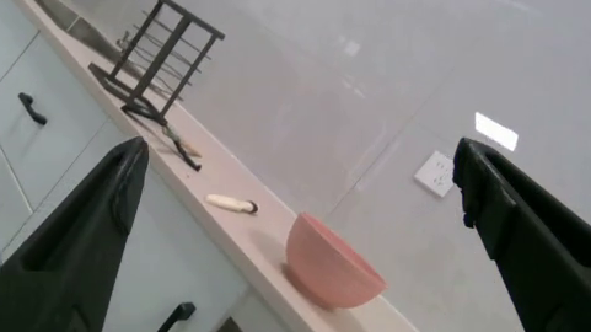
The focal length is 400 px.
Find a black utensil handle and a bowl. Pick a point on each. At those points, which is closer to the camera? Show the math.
Black utensil handle: at (25, 97), depth ≈ 79.6 cm
Bowl: at (331, 274), depth ≈ 45.6 cm
Compare the depths: 45.6 < 79.6
Answer: bowl
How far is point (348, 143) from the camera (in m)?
1.047
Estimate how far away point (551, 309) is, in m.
0.079
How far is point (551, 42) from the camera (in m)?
0.883
